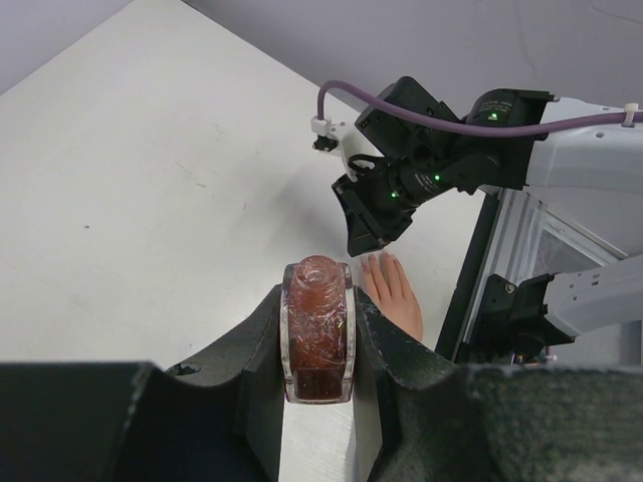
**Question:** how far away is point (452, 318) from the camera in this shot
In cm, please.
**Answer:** 60.5 centimetres

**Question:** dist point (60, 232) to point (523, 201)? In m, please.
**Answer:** 0.755 metres

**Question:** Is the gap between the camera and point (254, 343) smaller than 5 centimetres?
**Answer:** no

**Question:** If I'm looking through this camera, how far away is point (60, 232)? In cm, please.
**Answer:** 48.0 centimetres

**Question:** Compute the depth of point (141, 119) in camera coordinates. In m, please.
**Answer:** 0.569 metres

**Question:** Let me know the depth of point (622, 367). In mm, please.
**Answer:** 664 millimetres

